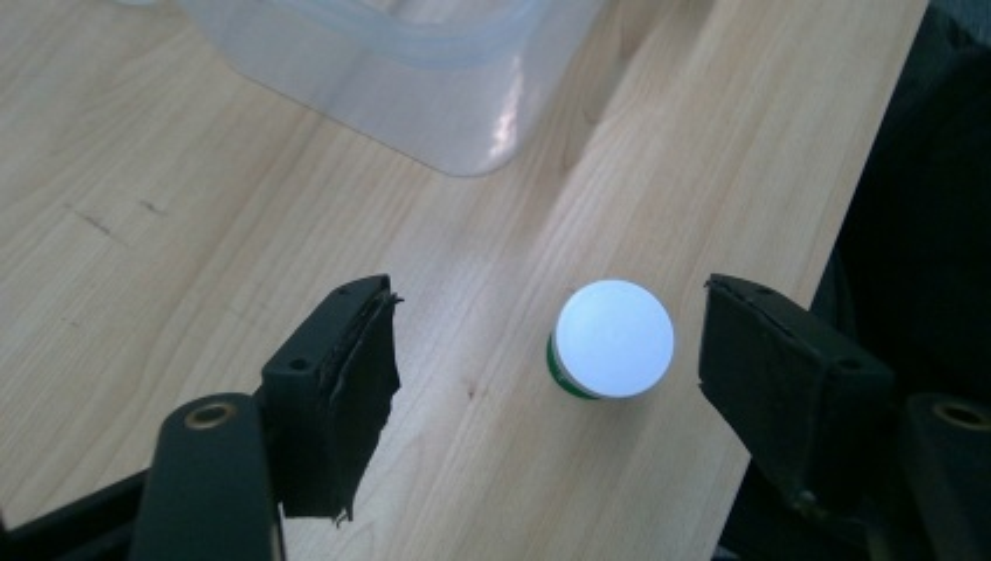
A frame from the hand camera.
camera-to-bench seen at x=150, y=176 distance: 25 centimeters
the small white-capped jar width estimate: 4 centimeters
